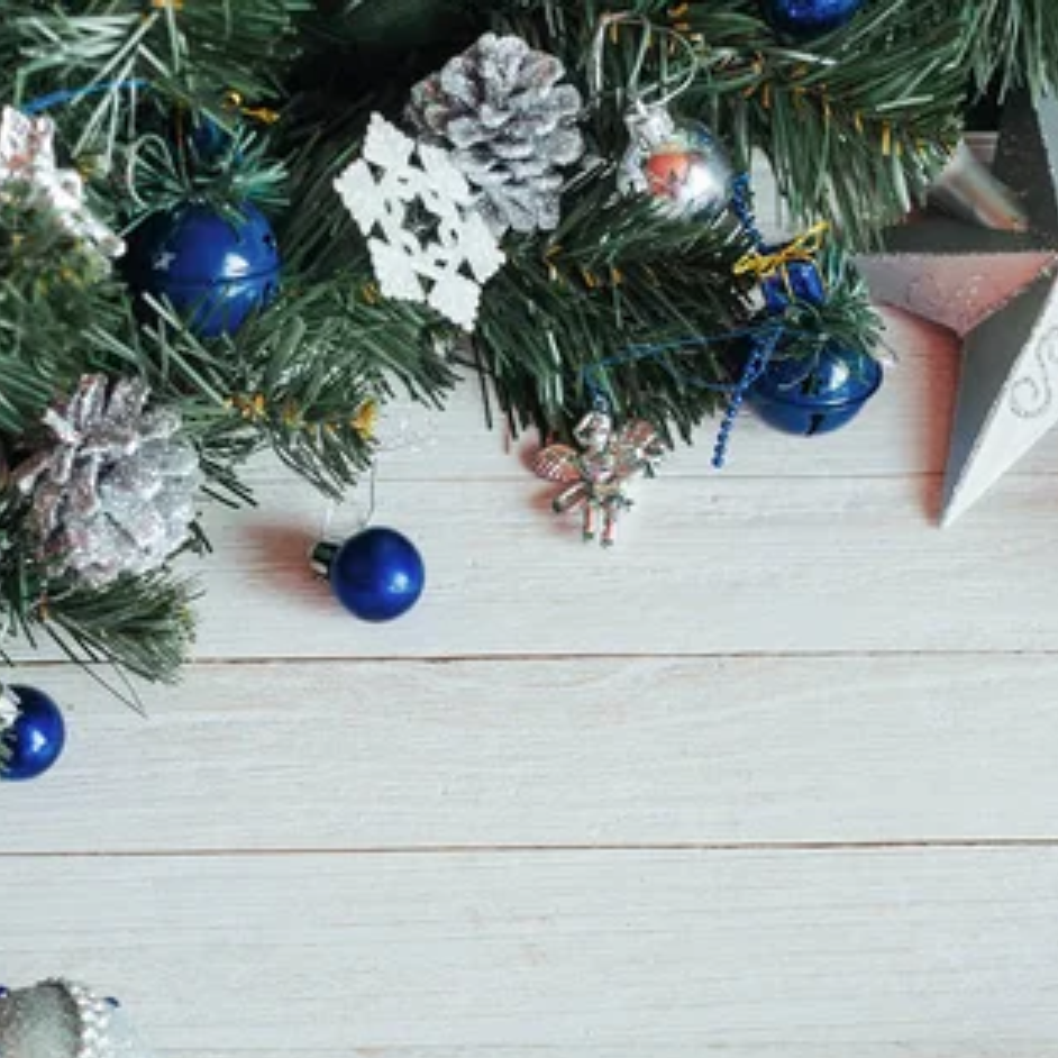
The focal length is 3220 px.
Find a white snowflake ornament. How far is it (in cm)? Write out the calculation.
Position in the image: (419, 224)
Edges: (368, 122), (476, 318)
Size in pixels = sqrt((476 - 368)^2 + (318 - 122)^2) = 224 px
True size: about 5.4 cm
Distance from the camera = focal length * true size / size in pixels = 3220 * 5.4 / 224 = 77.6 cm
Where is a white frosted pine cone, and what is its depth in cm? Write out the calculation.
Position in the image: (112, 486)
Edges: (99, 584), (126, 382)
Size in pixels = sqrt((126 - 99)^2 + (584 - 382)^2) = 204 px
True size: about 4.7 cm
Distance from the camera = focal length * true size / size in pixels = 3220 * 4.7 / 204 = 74.2 cm
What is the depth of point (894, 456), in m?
0.847
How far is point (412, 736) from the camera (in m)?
0.811
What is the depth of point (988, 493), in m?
0.842
